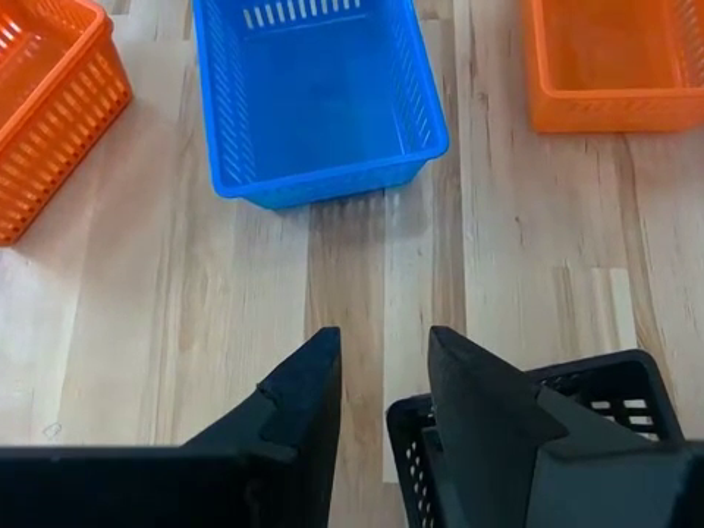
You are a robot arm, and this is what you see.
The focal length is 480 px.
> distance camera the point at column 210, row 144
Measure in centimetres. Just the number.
23.0
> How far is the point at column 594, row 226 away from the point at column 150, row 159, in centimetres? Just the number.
27.2
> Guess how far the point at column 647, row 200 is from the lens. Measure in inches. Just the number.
10.7
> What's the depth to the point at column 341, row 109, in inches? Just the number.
11.9
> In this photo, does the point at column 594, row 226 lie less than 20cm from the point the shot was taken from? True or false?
false
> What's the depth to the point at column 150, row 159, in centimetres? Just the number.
30.2
